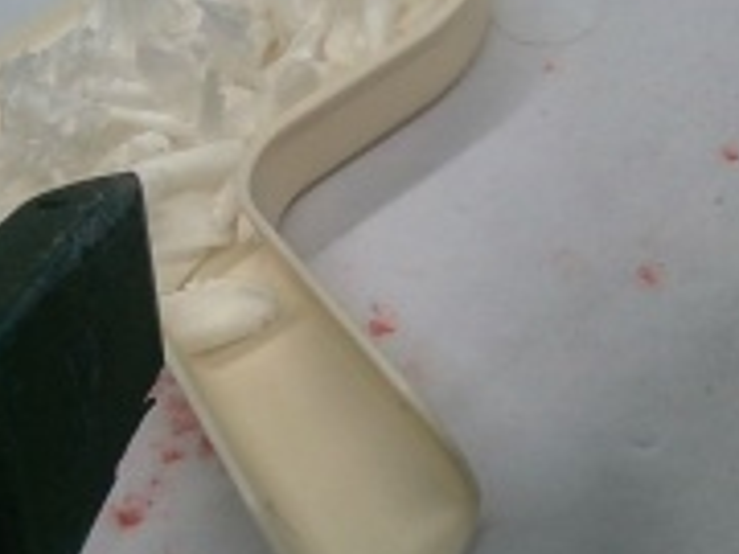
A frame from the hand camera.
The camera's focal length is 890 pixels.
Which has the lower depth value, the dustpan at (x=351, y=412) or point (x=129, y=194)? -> point (x=129, y=194)
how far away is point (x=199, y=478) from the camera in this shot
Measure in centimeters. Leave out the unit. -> 14.6
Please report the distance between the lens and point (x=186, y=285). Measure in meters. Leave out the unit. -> 0.164
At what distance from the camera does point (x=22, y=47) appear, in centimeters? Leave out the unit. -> 22.5
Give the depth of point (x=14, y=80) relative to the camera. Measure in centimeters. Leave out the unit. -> 16.8
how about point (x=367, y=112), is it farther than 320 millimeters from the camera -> no
